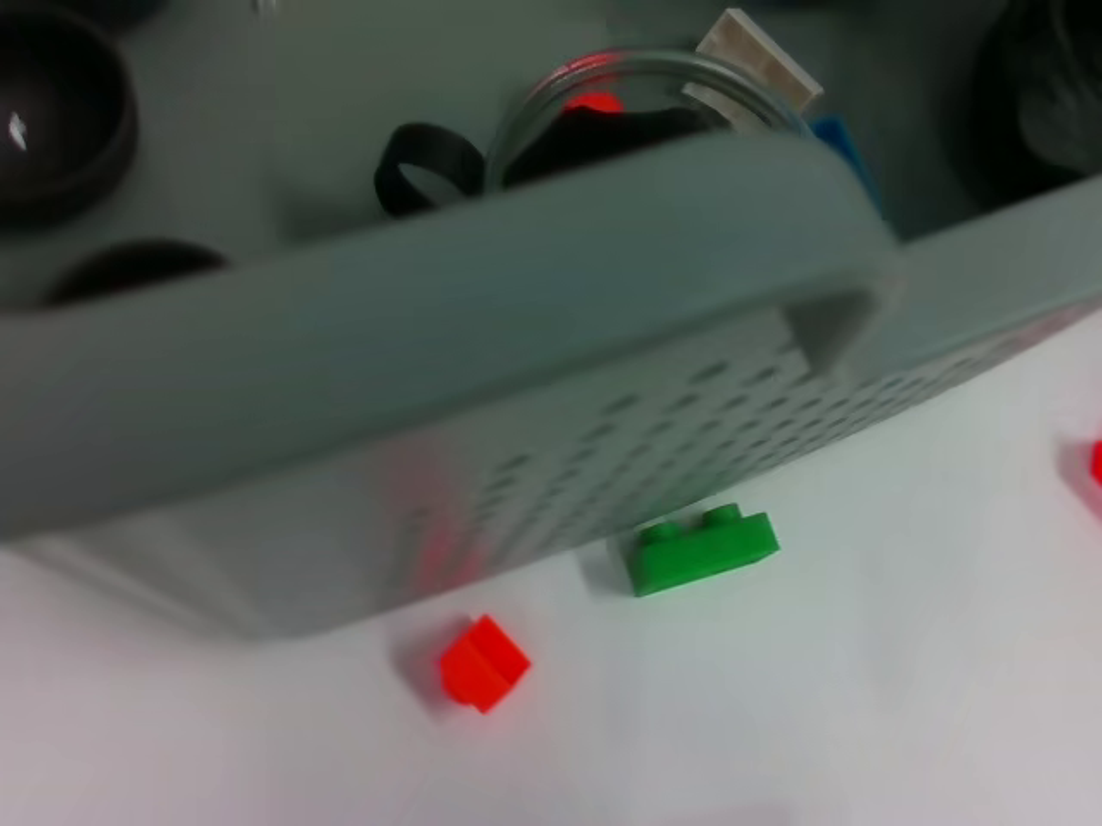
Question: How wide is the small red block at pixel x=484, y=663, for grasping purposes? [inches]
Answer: Approximately 0.7 inches.

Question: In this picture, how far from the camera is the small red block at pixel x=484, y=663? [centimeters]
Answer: The depth is 22.3 centimeters.

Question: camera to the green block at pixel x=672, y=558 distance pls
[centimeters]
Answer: 23.6 centimeters or so.

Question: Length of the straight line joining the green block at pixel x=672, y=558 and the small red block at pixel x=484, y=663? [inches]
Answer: I'd say 1.9 inches.

